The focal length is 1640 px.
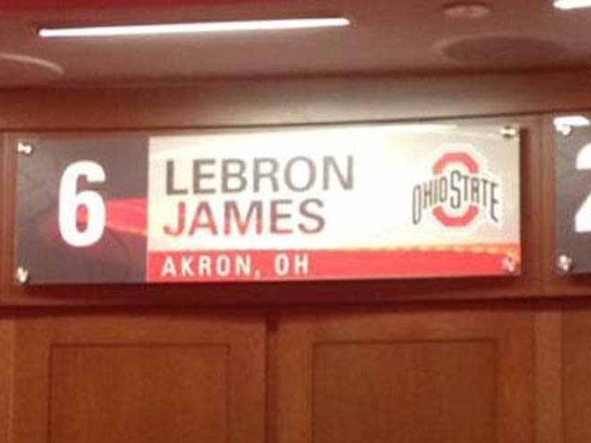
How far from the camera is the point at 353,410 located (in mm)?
4403

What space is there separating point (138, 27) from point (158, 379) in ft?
3.49

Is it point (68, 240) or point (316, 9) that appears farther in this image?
point (68, 240)

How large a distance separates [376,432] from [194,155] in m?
0.91

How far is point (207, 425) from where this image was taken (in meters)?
4.48

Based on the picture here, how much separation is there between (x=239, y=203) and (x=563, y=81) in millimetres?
935

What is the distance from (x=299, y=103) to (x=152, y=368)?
0.84 meters

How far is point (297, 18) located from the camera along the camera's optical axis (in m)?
3.90

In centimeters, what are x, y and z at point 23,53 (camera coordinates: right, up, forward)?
(-71, 44, 425)

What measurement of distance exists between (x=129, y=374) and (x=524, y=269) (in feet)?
3.70

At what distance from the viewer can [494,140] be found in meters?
4.36

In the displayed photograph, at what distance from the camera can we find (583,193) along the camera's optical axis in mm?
4270

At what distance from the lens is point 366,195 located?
14.5 ft

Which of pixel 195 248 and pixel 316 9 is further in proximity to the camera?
pixel 195 248

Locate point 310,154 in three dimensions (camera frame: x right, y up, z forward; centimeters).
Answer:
(4, 18, 447)

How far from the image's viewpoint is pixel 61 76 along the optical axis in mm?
4503

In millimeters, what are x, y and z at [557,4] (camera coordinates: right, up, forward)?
(598, 496, 3742)

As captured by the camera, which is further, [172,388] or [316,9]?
[172,388]

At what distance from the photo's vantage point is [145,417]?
451 cm

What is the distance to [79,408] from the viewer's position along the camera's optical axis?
4.54 meters

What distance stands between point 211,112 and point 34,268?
2.16 feet
